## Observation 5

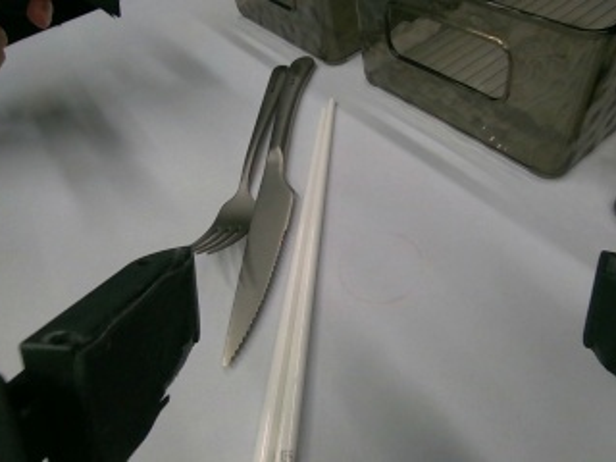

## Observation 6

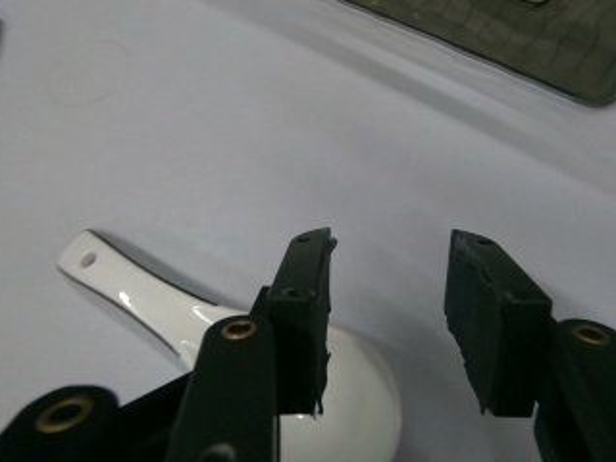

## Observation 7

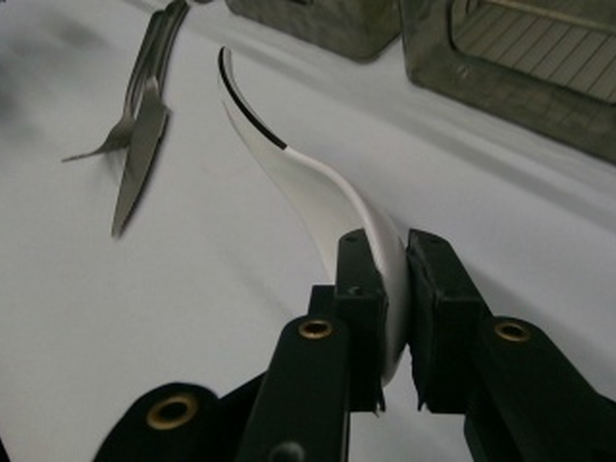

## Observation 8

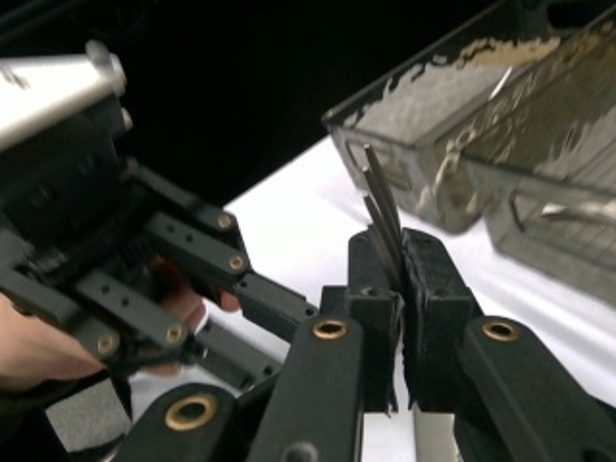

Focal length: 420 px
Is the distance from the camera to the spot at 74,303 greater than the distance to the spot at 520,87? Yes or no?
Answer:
no
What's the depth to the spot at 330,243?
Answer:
In camera coordinates, the spot at 330,243 has a depth of 36.4 cm.
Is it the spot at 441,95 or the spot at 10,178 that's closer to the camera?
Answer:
Between the spot at 441,95 and the spot at 10,178, the one closer to the camera is the spot at 10,178.
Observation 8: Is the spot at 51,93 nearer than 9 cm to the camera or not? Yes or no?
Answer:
no
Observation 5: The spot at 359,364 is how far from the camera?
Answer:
The spot at 359,364 is at a depth of 16.7 cm.
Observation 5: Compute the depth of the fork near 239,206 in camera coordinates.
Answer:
The fork near 239,206 has a depth from the camera of 23.4 cm.
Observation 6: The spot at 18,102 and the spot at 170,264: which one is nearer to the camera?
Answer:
When the spot at 18,102 and the spot at 170,264 are compared by distance to the camera, the closer is the spot at 170,264.
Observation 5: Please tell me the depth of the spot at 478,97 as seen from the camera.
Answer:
Looking through the camera, the spot at 478,97 is about 20.4 cm away.
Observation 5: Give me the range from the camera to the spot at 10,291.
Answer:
Looking through the camera, the spot at 10,291 is about 23.9 cm away.
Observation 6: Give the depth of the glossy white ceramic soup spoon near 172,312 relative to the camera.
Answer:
The camera is separated from the glossy white ceramic soup spoon near 172,312 by 14.5 cm.
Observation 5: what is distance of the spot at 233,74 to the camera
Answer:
Looking through the camera, the spot at 233,74 is about 32.8 cm away.
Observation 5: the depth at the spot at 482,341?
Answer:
The spot at 482,341 sits 15.9 cm from the camera.
